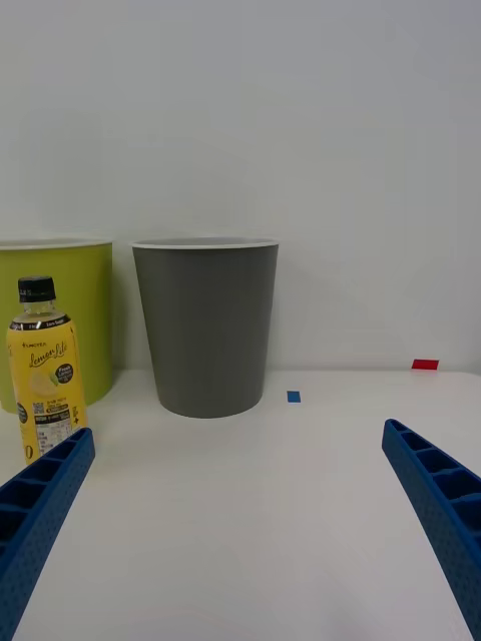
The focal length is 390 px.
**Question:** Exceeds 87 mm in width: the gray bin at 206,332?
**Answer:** yes

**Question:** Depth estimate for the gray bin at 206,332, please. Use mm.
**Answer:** Its depth is about 489 mm.

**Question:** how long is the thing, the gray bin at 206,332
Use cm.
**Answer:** It's about 28.0 cm long.

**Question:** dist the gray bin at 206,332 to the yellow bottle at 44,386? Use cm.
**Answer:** About 19.3 cm apart.

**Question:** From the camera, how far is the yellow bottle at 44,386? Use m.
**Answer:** 0.369 m or so.

